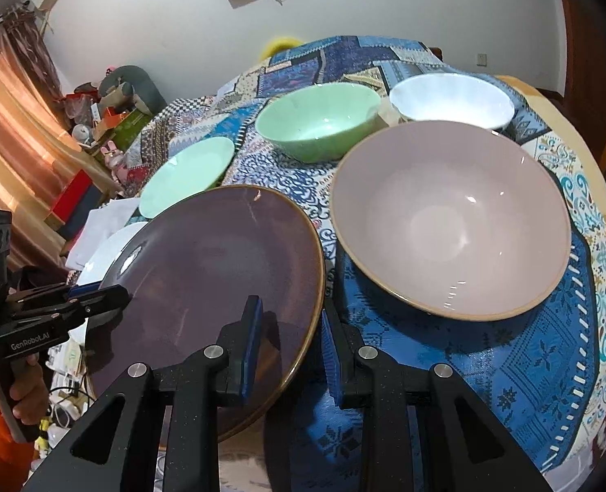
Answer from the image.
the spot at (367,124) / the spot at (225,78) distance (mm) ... 1556
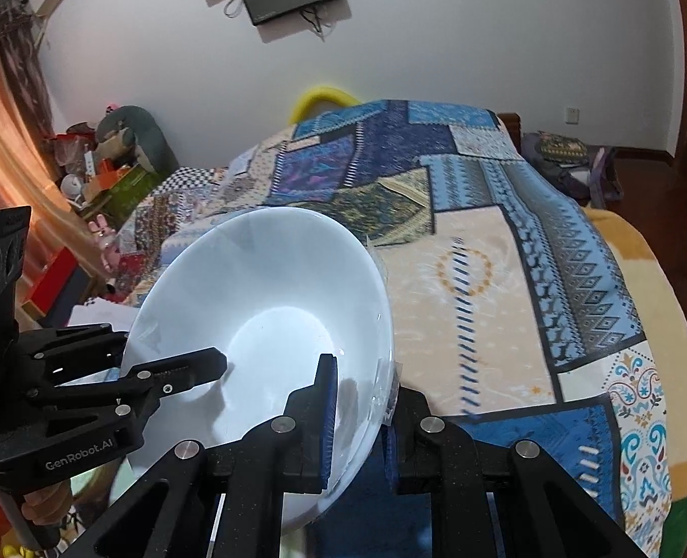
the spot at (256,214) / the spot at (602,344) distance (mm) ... 250
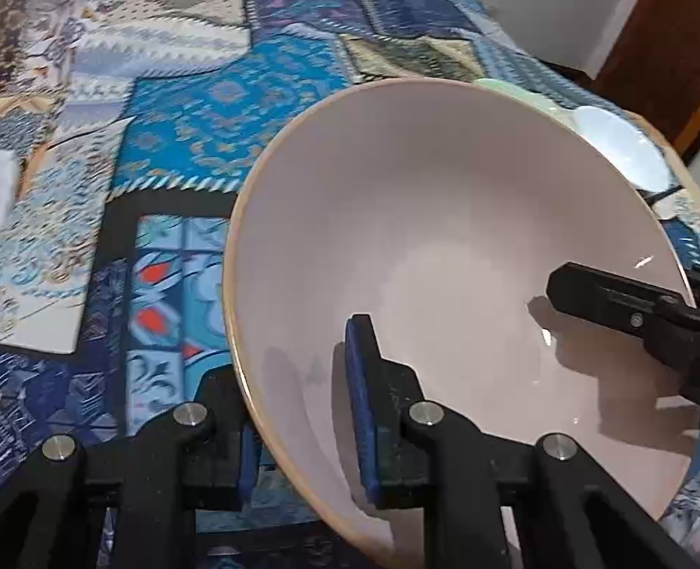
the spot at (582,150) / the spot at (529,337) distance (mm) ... 75
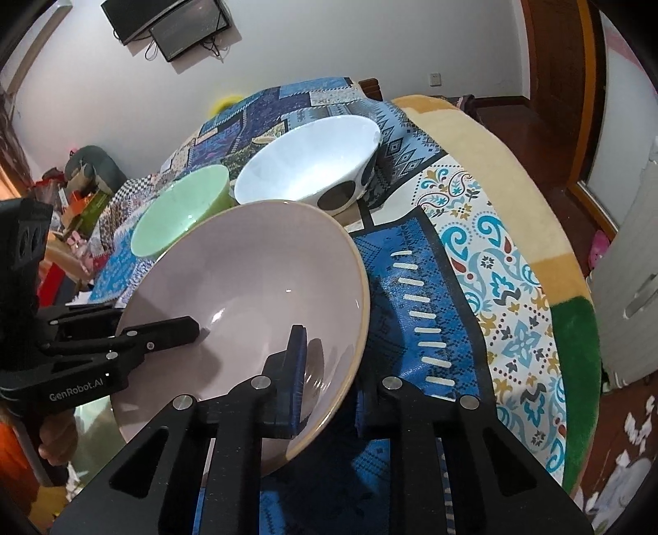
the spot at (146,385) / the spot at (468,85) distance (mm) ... 2024
